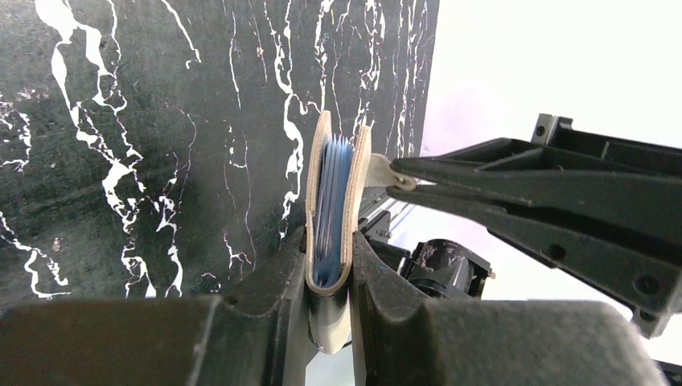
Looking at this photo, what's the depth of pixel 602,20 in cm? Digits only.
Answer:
46.4
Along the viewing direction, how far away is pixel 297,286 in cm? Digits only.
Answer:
8.6
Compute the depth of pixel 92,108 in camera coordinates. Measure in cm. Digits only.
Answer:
14.5
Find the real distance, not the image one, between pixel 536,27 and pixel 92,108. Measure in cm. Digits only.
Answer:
57.2
